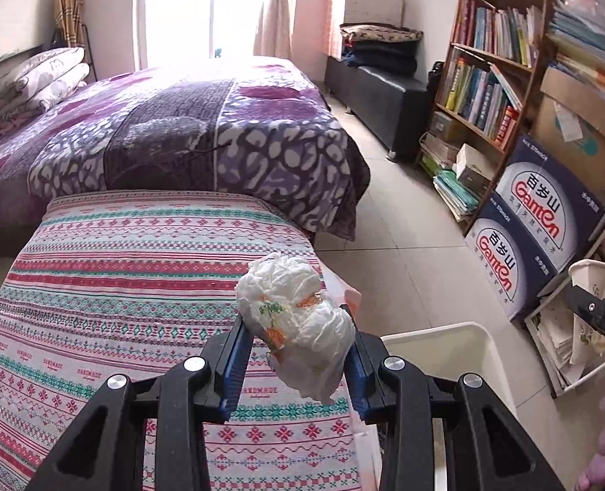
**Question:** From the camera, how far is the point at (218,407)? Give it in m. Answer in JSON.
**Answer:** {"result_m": 0.060}

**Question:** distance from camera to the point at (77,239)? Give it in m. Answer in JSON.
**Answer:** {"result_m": 0.336}

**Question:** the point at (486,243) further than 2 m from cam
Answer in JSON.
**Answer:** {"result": false}

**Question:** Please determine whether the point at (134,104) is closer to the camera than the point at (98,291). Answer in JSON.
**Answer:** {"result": false}

